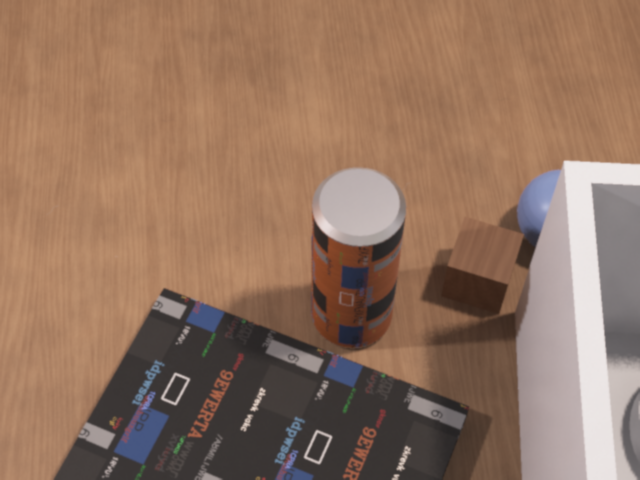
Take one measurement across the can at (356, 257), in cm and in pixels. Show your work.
Real span ≈ 5.1 cm
Edges: (312, 257), (399, 258)
Span in the image = √((399 − 312)² + (258 − 257)²) = 87 px
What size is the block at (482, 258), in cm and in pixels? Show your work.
Real span ≈ 5.5 cm
Edges: (468, 304), (493, 225)
Span in the image = √((493 − 468)² + (304 − 225)²) = 83 px
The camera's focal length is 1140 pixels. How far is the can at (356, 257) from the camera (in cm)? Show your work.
Depth = focal length × real span / span in the image = 1140 × 5.1 / 87 = 66.8 cm
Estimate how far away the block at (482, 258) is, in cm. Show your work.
Depth = focal length × real span / span in the image = 1140 × 5.5 / 83 = 75.5 cm
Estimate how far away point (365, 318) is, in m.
0.702
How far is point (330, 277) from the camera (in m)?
0.667
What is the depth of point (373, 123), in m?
0.836
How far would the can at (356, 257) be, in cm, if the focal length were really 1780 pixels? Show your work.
Depth = focal length × real span / span in the image = 1780 × 5.1 / 87 = 104.3 cm
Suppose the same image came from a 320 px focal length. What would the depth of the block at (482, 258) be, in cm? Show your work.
Depth = focal length × real span / span in the image = 320 × 5.5 / 83 = 21.2 cm
